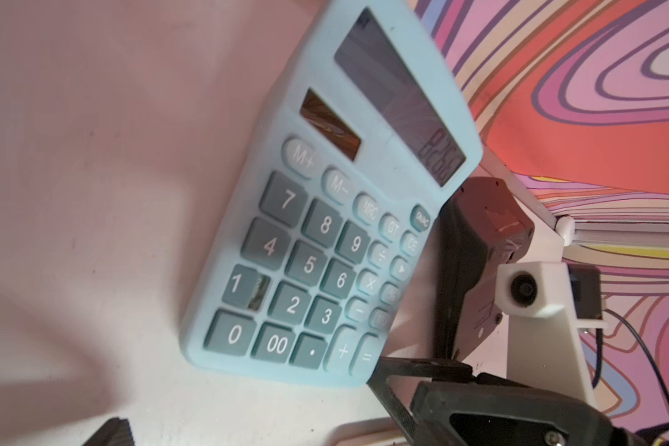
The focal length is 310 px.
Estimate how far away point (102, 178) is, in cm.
9.6
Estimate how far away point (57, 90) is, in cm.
8.7
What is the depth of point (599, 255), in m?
0.534
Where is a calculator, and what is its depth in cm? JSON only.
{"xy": [364, 149], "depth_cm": 13.2}
